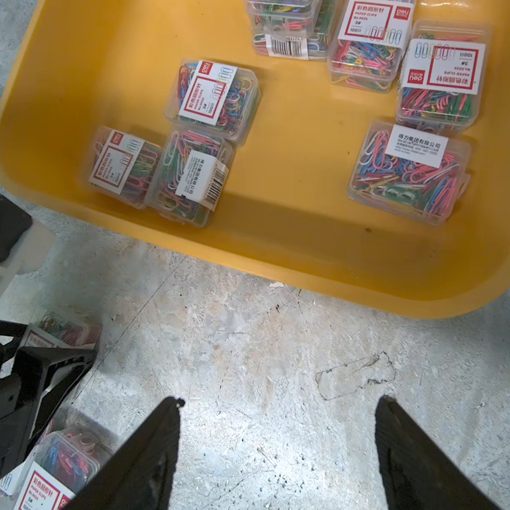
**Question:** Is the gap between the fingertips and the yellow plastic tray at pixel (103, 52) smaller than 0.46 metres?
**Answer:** yes

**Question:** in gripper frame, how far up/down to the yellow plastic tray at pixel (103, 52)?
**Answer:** 0.126 metres up

